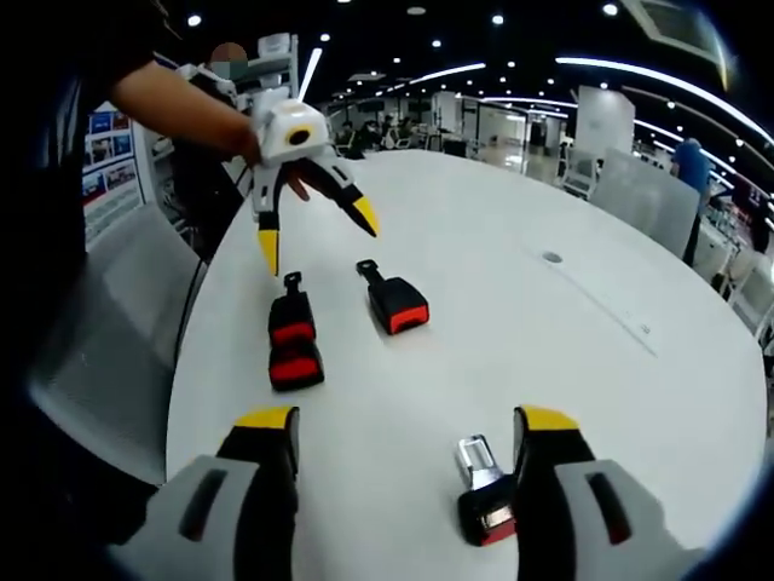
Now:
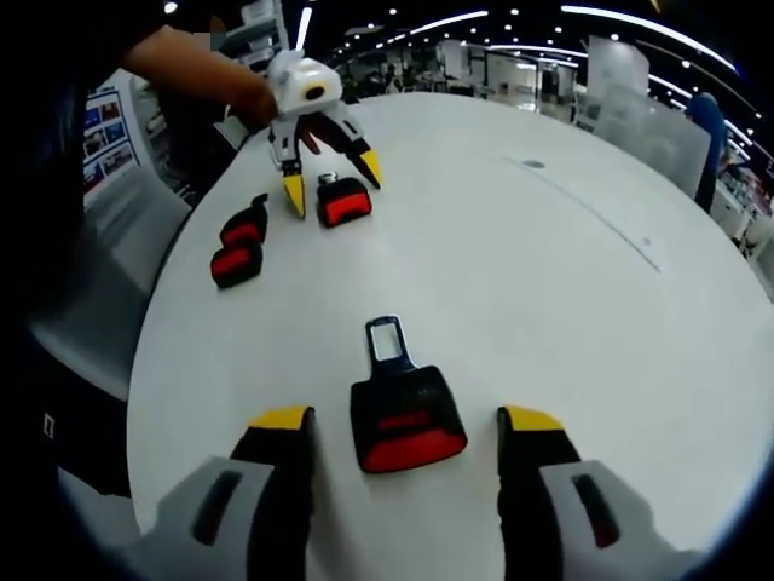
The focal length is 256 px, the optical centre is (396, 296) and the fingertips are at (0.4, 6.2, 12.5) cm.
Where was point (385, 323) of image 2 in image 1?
[472, 440]
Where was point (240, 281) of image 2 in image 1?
[304, 386]
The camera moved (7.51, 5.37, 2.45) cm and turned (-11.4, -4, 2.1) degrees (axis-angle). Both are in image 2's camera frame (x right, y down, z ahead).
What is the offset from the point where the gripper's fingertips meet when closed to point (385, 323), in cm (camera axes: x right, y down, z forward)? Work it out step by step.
Same point in image 1: (472, 440)
Lens distortion: too large to triangulate
Estimated depth ≈ 16.4 cm
Right of the camera = (x - centre x) · depth / focal length = (385 - 396) · 16.4 / 256 = -0.7 cm
Down from the camera = (y - centre y) · depth / focal length = (323 - 296) · 16.4 / 256 = 1.7 cm
Offset = (right, down, depth) - fingertips = (-0.7, 1.7, 16.4) - (0.4, 6.2, 12.5) = (-1.1, -4.5, 3.9) cm
Would the fingertips close on that exact spot? no
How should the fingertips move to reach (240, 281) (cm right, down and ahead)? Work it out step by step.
Same point in image 1: (304, 386)
Lens distortion: too large to triangulate
Estimated depth ≈ 20.5 cm
Right of the camera ≈ -14.5 cm
Down from the camera ≈ -1.4 cm
Offset = (right, down, depth) - fingertips = (-14.5, -1.4, 20.5) - (0.4, 6.2, 12.5) = (-14.9, -7.6, 8.0) cm
Would the fingertips close on that exact spot? no
